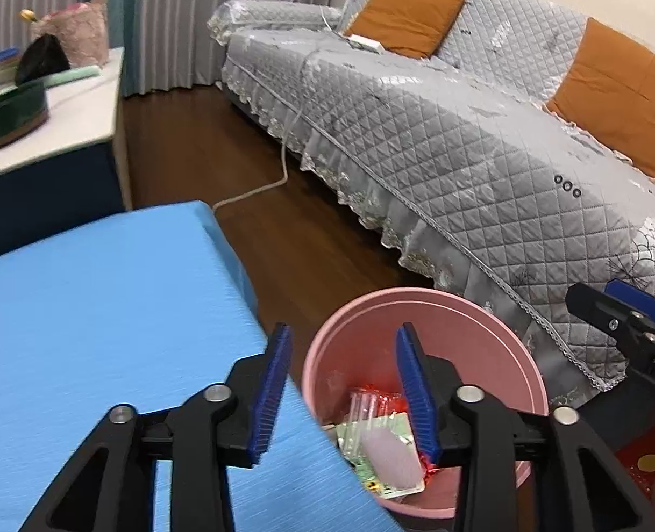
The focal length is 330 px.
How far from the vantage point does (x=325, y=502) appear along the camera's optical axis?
0.550 feet

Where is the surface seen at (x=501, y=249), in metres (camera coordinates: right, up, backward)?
(0.289, 0.026, -0.498)

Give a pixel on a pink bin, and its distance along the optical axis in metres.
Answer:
[451, 299], 0.358 metres

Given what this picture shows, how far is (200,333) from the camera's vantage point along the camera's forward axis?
245 millimetres

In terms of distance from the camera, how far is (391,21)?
3.603 ft

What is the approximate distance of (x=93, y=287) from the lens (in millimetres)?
253

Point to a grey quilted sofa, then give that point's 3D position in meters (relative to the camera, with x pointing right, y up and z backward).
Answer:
[451,155], at (0.217, 0.193, -0.529)

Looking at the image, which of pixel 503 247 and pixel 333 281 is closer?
pixel 503 247

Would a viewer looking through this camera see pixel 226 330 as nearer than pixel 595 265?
Yes

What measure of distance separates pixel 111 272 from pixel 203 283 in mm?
99

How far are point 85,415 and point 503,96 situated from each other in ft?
3.462

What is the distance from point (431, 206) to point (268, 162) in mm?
718

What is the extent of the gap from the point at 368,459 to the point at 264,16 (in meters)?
1.774

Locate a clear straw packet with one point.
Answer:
(364, 403)

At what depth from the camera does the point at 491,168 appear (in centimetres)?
47.0

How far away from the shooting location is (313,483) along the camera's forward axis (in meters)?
0.176

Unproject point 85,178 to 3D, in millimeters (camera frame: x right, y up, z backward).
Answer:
(-269, 91, -283)

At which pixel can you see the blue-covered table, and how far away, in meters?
(76, 327), 0.220 meters

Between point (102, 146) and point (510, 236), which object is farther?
point (510, 236)

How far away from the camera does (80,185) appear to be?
28.4 centimetres

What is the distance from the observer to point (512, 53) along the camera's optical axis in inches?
33.99
